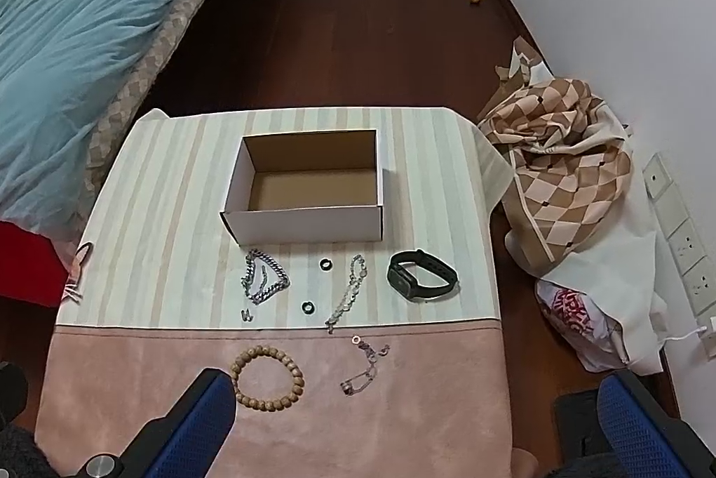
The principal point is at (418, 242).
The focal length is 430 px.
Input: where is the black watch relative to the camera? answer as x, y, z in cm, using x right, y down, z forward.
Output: [-1.1, 3.9, 46.3]
